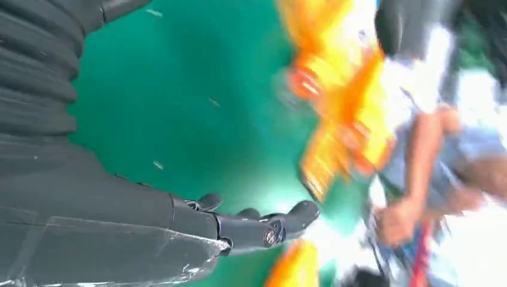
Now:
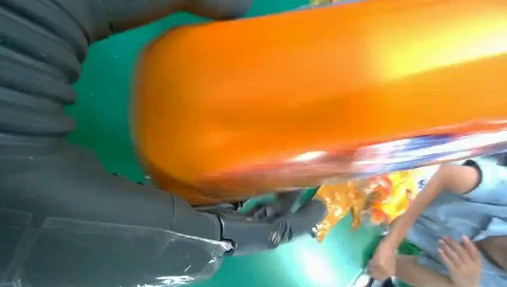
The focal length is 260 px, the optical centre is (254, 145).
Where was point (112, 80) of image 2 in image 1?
[110, 77]
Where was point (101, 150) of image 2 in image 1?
[115, 150]
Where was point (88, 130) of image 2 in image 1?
[98, 132]
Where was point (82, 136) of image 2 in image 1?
[94, 139]
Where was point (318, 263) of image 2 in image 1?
[325, 225]
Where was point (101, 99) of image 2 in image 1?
[104, 98]
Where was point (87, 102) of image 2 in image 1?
[91, 104]
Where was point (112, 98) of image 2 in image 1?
[113, 96]
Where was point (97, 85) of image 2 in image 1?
[97, 84]
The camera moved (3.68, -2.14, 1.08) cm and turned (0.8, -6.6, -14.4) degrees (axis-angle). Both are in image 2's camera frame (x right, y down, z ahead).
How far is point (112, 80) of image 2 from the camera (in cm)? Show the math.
In image 1: (110, 77)
Lens distortion: small
Without the rotation = (110, 77) rotated by (-0.8, 6.6, 14.4) degrees = (167, 56)
Parallax in x = 167 − 112 = 55 px
Pixels from centre = 167 − 254 = -87 px
Depth = (focal length × move right − pixels from centre × move ahead) / parallax = (260 × 3.68 − (-87) × 1.08) / 55 = (956.8 − (-93.96)) / 55 = 1050.76 / 55 = 19.1 cm
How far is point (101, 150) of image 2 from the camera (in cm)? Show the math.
In image 1: (115, 150)
Lens distortion: small
Without the rotation = (115, 150) rotated by (-0.8, 6.6, 14.4) degrees = (154, 124)
Parallax in x = 154 − 101 = 53 px
Pixels from centre = 154 − 254 = -100 px
Depth = (focal length × move right − pixels from centre × move ahead) / parallax = (260 × 3.68 − (-100) × 1.08) / 53 = (956.8 − (-108)) / 53 = 1064.8 / 53 = 20.1 cm
